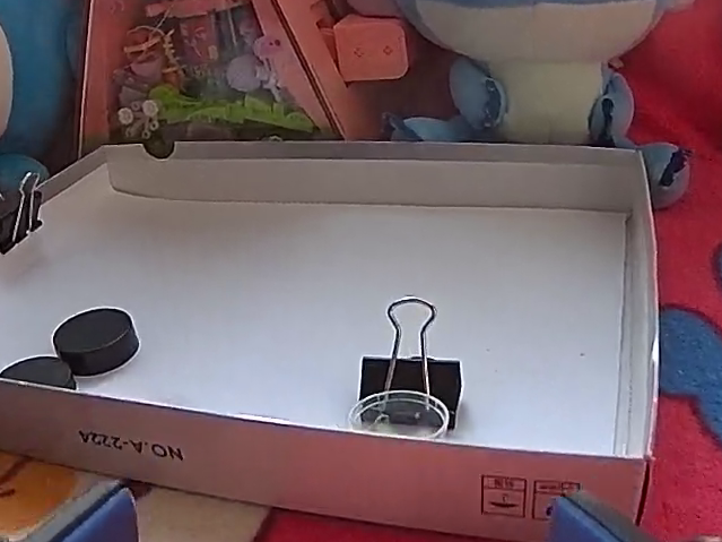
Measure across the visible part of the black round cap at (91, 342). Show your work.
Real size ≈ 3.2 cm
Endpoints: (57, 354), (135, 329)
Apparent size = √((135 − 57)² + (354 − 329)²) = 82 px
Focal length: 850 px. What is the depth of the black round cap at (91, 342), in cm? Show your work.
Distance = focal length × real size ÷ apparent size = 850 × 3.2 ÷ 82 = 33.2 cm
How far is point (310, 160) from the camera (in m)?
0.435
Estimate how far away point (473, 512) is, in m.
0.222
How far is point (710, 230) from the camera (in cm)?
37.9
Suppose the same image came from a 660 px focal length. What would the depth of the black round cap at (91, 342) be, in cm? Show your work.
Distance = focal length × real size ÷ apparent size = 660 × 3.2 ÷ 82 = 25.8 cm
